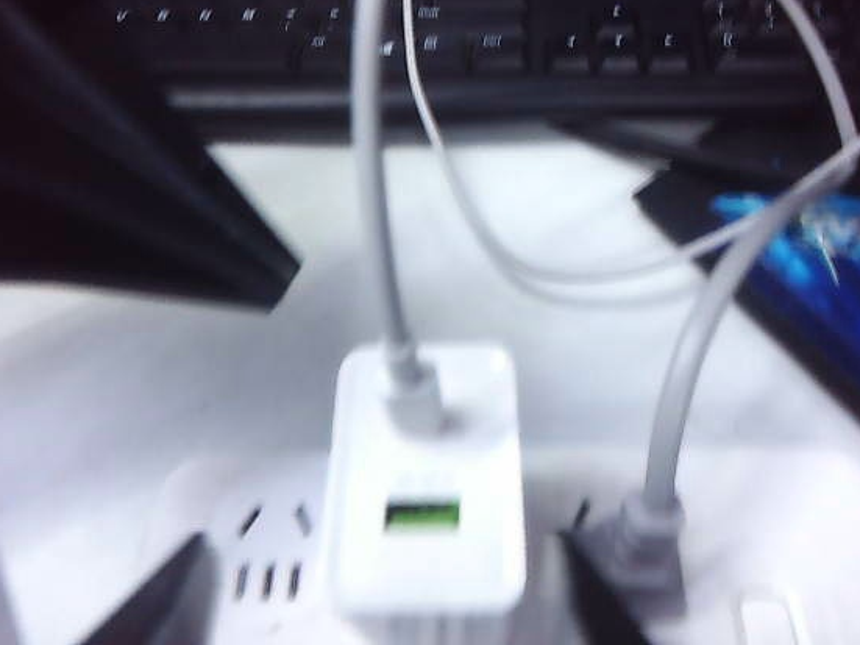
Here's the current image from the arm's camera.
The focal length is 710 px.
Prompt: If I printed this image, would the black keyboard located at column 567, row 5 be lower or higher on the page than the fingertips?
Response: Higher.

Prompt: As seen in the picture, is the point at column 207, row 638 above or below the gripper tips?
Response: Below.

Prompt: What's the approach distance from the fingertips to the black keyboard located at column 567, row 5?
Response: 25.6 cm.

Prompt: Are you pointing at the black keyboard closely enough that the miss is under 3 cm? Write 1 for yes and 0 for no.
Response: 0

